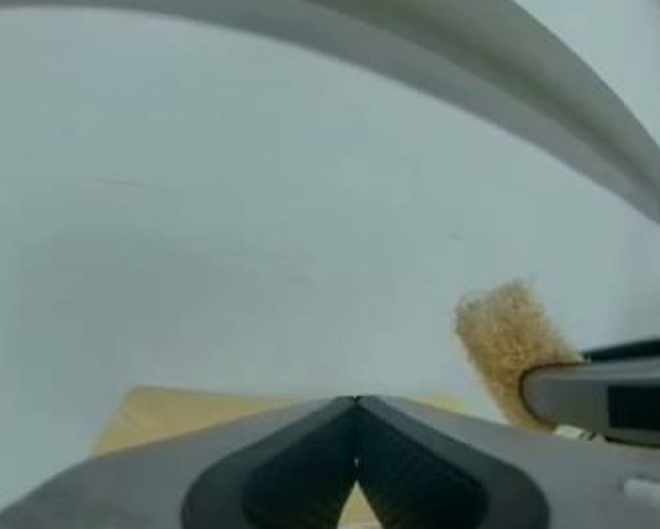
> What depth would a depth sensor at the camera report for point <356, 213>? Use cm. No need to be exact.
48 centimeters
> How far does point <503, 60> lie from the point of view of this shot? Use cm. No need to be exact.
50 centimeters
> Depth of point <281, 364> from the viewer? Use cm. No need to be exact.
48 centimeters
